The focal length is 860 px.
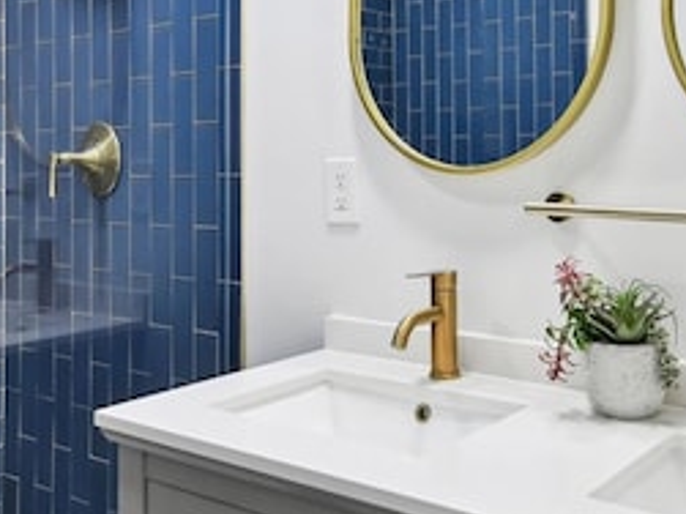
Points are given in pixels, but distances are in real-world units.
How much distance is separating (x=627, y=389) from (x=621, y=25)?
0.57 metres

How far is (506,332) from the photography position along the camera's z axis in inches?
59.8

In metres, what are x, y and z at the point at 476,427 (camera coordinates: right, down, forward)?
(0.22, 0.27, 1.41)

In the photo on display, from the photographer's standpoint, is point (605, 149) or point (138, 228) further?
point (138, 228)

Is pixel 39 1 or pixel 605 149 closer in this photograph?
pixel 605 149

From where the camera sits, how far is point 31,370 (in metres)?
2.08

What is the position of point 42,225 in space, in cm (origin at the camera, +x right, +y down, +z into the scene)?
(-66, -8, 195)

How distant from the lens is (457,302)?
5.12 feet

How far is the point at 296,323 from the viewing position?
6.07ft

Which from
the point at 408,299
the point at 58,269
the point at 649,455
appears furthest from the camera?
the point at 58,269

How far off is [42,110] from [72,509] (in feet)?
3.04

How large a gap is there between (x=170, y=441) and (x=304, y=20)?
92cm

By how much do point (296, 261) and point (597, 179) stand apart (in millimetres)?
693

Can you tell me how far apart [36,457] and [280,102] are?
1022 millimetres

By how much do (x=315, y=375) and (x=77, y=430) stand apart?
0.77 meters

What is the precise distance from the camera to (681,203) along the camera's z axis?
50.9 inches

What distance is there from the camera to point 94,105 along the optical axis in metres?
1.90

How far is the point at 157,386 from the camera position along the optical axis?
79.3 inches

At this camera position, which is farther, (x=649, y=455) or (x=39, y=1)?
(x=39, y=1)

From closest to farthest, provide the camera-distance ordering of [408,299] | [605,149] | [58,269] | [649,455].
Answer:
[649,455], [605,149], [408,299], [58,269]

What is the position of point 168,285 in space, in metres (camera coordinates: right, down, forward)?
(-0.38, 0.06, 1.97)

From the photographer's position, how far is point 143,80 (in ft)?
6.23

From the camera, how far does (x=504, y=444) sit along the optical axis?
1.17 metres
